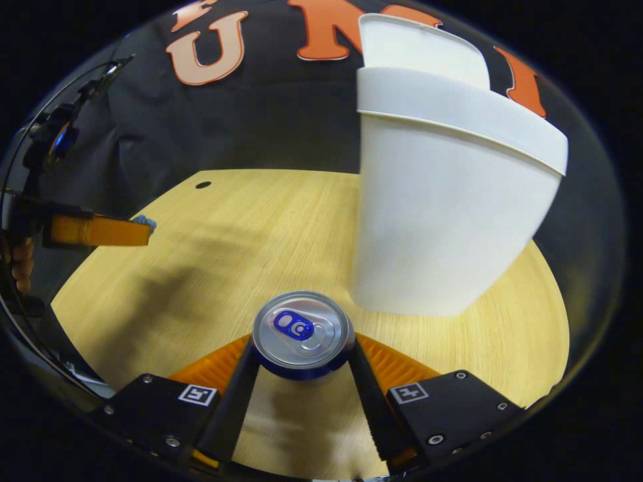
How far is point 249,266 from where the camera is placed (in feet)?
1.01

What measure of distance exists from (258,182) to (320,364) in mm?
542

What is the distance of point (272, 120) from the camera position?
46.8 centimetres

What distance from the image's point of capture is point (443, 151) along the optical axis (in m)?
0.12

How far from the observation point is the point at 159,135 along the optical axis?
0.50 metres

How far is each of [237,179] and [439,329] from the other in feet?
2.06

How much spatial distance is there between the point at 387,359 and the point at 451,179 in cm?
14.1

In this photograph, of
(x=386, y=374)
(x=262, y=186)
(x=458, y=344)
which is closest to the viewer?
(x=386, y=374)

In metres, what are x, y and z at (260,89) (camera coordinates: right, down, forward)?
(-0.135, -0.428, 0.386)

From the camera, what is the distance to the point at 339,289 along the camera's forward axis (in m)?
0.28

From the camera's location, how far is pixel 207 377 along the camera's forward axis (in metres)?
0.08

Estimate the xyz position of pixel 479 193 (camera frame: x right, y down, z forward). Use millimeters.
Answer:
(124, -42, 129)

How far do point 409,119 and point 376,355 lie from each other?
16.6 centimetres

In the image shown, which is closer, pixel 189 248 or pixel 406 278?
pixel 406 278

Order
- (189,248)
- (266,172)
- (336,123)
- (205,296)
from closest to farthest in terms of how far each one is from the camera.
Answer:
(205,296) → (189,248) → (336,123) → (266,172)

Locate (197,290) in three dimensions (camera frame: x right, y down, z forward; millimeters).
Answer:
(-178, 82, 266)

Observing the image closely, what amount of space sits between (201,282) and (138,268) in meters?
0.16

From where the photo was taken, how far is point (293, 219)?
404 mm

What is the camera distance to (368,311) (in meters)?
0.25

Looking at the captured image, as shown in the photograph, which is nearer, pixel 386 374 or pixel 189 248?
pixel 386 374

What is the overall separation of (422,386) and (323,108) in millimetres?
556

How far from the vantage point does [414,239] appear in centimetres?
17.5

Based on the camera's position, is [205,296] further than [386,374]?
Yes
